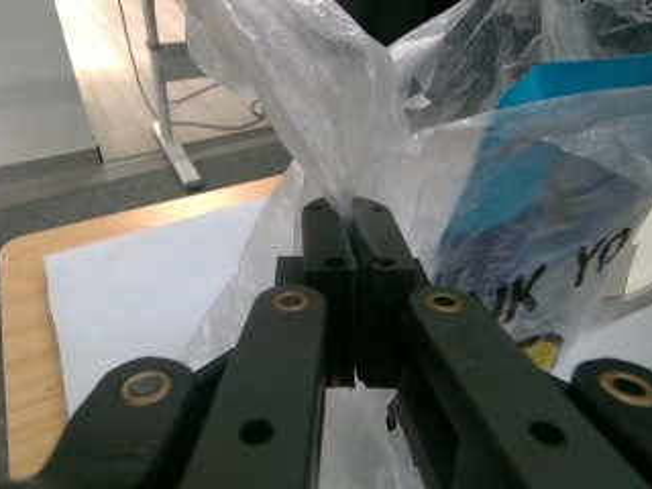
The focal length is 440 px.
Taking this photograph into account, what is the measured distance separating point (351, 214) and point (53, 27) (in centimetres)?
162.0

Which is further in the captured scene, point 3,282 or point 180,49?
point 180,49

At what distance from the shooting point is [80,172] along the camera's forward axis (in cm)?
159.8

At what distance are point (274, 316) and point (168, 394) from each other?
2.0cm

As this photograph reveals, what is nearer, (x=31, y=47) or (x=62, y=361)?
(x=62, y=361)

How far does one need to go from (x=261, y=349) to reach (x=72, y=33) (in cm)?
319.3

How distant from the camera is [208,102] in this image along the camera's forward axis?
2.143m

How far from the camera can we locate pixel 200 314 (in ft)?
1.239

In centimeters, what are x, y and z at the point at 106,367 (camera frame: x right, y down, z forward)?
(-16.7, 9.4, 33.1)

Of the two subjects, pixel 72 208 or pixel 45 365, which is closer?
pixel 45 365

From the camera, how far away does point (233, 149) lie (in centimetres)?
184.0

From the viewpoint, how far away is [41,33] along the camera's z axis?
131.5 cm

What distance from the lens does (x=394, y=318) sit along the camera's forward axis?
0.279ft

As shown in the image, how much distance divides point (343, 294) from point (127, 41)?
2.955 m

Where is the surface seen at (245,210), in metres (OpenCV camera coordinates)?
(-0.091, -0.038, 0.497)

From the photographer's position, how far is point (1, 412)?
91.8 centimetres

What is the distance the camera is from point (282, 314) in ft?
0.239

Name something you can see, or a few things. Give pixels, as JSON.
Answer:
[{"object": "blue pouch", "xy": [583, 153]}]
